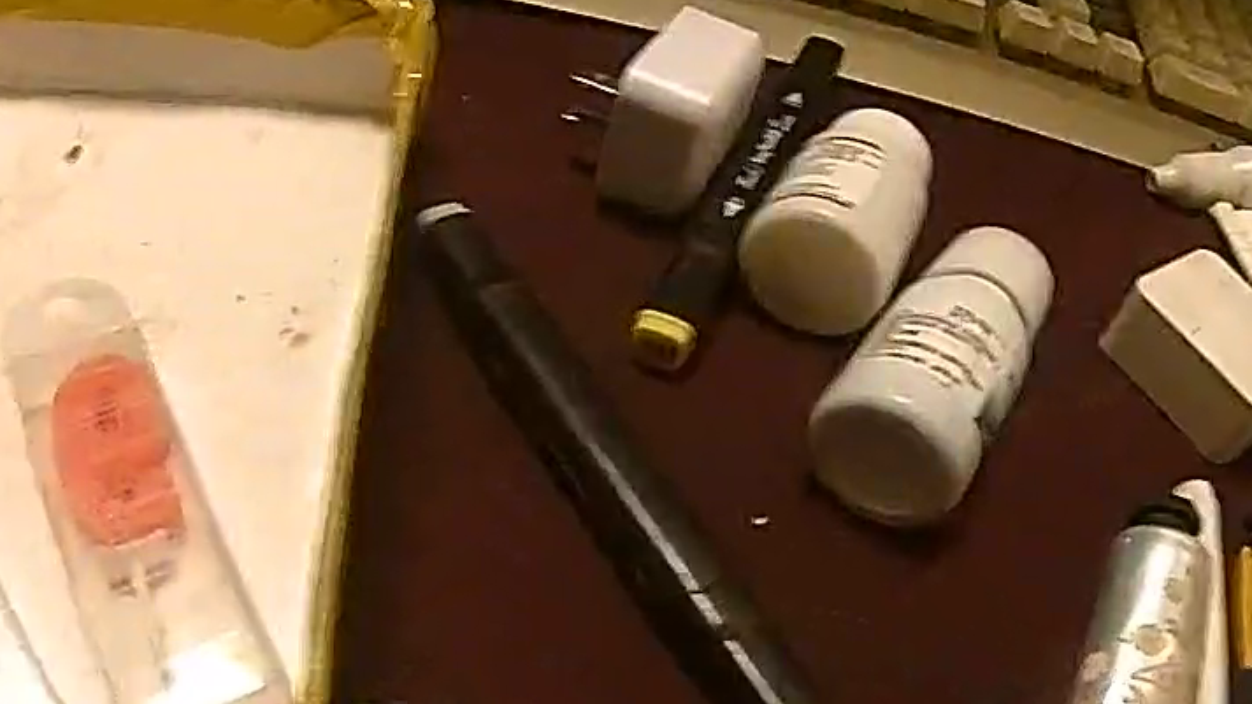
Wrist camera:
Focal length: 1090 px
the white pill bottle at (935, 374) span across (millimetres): 32
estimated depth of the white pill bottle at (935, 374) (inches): 8.0
